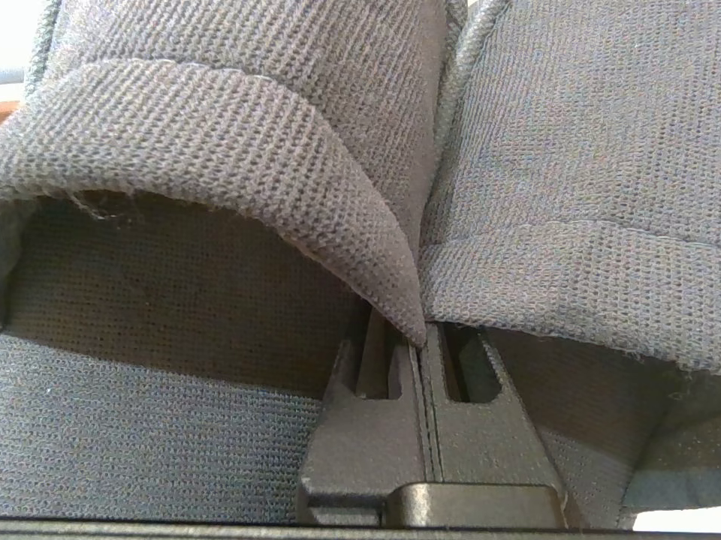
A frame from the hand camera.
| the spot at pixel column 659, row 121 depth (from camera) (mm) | 122 |
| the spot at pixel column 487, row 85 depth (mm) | 138 |
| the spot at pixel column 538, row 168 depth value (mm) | 124 |
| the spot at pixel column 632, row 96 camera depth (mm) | 126 |
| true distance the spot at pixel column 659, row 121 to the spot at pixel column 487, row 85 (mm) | 45 |
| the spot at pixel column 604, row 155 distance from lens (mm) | 121 |
